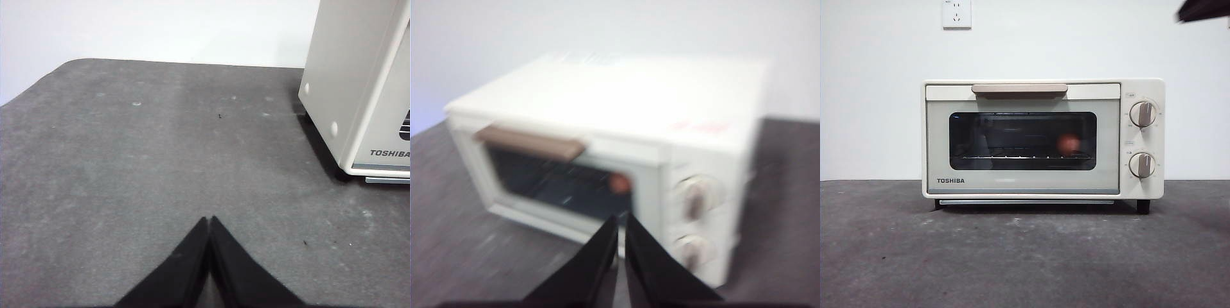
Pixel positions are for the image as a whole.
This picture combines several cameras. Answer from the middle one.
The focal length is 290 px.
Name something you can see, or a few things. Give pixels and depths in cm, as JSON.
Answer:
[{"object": "oven", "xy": [621, 147], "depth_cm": 26.8}, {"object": "egg", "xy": [620, 184], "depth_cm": 30.9}, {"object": "knobs", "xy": [695, 200], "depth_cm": 23.9}]

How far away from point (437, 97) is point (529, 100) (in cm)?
94.1

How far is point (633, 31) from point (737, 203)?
1.744 feet

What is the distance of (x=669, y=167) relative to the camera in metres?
0.254

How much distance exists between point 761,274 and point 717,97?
22.2 cm

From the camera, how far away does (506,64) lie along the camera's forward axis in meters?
0.860

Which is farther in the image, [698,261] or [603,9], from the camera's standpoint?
[603,9]

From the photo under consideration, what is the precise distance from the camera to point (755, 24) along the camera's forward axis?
56.7 cm

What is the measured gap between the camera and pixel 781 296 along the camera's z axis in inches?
12.79

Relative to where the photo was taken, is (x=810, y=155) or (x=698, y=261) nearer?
(x=698, y=261)

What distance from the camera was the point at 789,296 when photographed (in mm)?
324

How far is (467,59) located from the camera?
90.9 cm

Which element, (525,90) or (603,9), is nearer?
(525,90)

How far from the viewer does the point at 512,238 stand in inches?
17.41

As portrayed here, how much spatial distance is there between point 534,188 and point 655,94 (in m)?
0.291

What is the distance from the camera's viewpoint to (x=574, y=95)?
13.71 inches

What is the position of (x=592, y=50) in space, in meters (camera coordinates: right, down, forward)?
(-0.069, -0.261, 0.735)

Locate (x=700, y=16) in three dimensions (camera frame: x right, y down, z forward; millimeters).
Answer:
(166, -280, 598)
